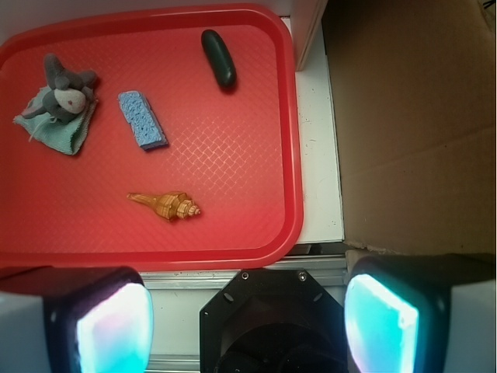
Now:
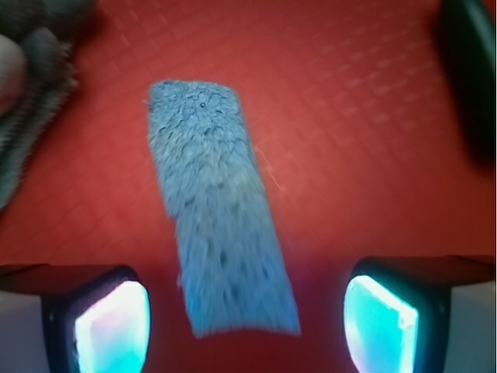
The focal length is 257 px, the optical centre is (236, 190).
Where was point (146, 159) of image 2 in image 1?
[122, 116]
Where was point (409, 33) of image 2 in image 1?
[196, 54]
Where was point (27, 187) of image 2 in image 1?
[89, 134]
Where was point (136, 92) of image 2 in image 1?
[115, 98]
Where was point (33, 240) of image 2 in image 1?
[95, 148]
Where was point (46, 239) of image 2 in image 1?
[99, 146]
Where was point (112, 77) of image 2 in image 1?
[107, 96]
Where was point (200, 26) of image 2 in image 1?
[129, 74]
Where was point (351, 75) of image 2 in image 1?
[177, 76]
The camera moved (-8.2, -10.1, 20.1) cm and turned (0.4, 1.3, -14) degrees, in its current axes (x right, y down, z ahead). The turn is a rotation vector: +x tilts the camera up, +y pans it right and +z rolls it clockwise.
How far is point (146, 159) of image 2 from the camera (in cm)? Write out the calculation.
Match in image 1: (122, 116)
Lens distortion: small
Corrected for the turn = (122, 116) rotated by (-0.4, -1.3, 14) degrees = (137, 91)
Parallax in y = 91 - 159 = -68 px
Pixels from centre = 91 - 190 = -99 px
Depth = (focal length · move down - pixels from centre · move ahead) / parallax = (257 · (-10.1) - (-99) · 20.1) / (-68) = (-2595.7 - (-1989.9)) / (-68) = -605.8 / (-68) = 8.9 cm
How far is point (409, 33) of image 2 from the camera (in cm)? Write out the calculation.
Match in image 1: (196, 54)
Lens distortion: too large to triangulate
Estimated depth ≈ 9.3 cm
